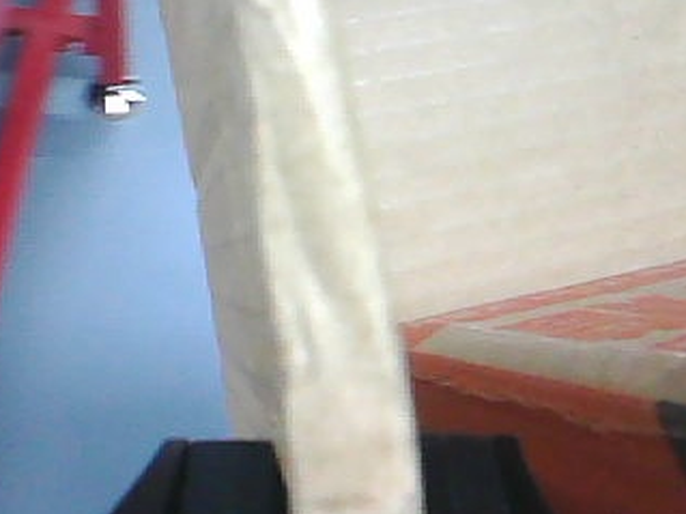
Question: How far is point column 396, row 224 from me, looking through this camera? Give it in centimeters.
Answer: 27.5

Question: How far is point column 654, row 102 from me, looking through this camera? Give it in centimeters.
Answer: 29.5

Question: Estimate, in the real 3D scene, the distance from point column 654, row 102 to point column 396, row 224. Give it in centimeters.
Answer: 8.2

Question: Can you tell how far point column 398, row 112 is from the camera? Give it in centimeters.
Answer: 27.8

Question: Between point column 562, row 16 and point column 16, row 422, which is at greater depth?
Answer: point column 16, row 422

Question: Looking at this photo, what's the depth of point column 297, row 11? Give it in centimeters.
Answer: 8.7

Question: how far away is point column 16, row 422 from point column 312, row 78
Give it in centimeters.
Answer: 105.9

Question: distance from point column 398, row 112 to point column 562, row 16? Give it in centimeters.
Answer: 5.5

